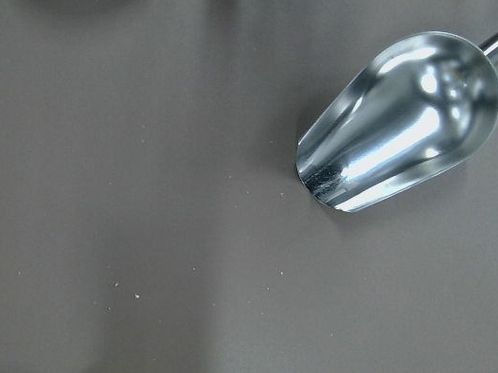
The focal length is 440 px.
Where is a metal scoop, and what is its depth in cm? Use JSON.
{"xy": [415, 114], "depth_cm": 32.1}
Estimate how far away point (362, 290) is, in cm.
34.6
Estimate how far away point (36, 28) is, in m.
0.37
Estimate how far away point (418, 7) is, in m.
0.35
